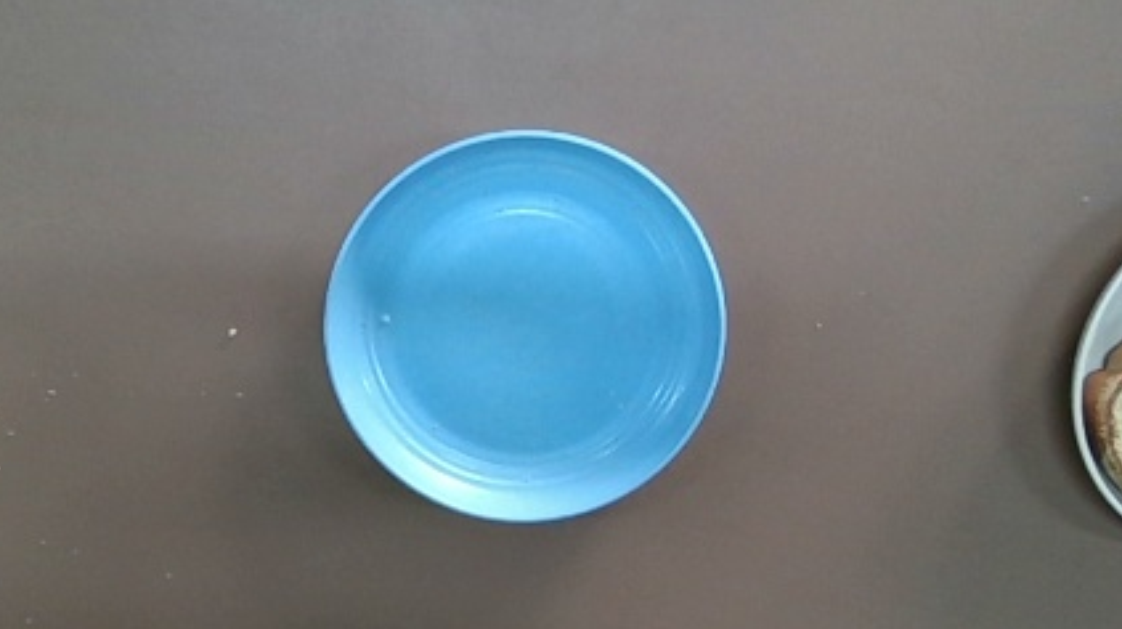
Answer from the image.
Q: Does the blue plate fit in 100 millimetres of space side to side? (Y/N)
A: N
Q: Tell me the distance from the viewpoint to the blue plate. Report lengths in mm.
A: 525 millimetres
